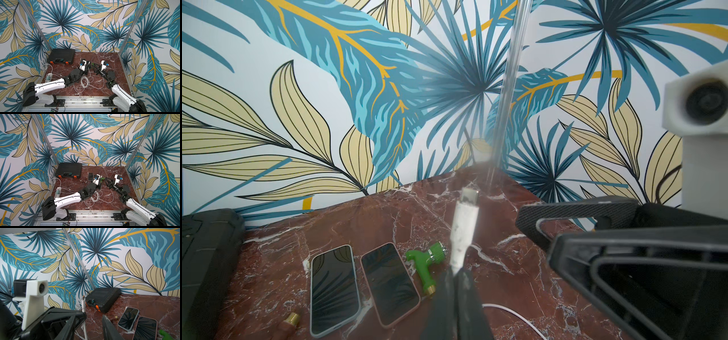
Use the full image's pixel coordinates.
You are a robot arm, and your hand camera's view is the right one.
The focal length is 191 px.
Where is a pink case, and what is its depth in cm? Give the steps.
Pixel: (389, 281)
Endpoints: (373, 249), (402, 317)
Size in pixels = √((402 − 373)² + (317 − 249)²) = 74 px
Physical size ≈ 14.4 cm
Depth = focal length × physical size / size in pixels = 191 × 14.4 / 74 = 37.2 cm
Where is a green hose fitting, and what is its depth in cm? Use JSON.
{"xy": [427, 261], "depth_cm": 39.9}
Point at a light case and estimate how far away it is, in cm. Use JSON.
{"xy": [334, 286], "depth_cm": 35.7}
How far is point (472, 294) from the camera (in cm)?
7.3
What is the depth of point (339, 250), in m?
0.414
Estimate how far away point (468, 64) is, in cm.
61.3
